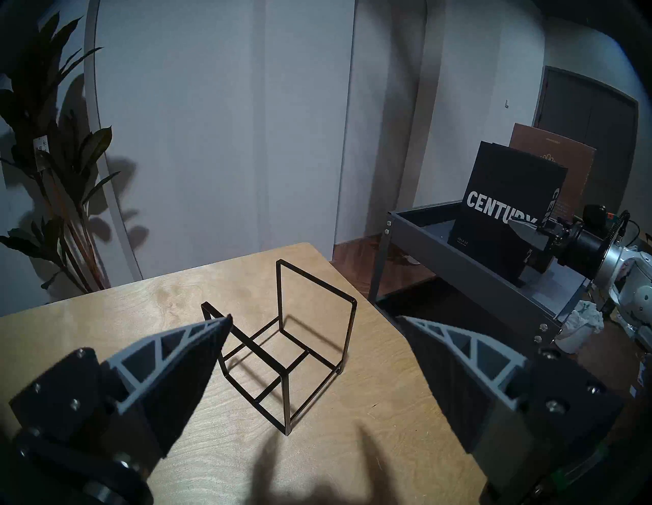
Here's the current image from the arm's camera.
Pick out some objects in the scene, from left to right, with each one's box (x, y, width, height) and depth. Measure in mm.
gray metal cart: [368, 201, 222, 154], 284 mm
black book: [448, 142, 119, 140], 375 mm

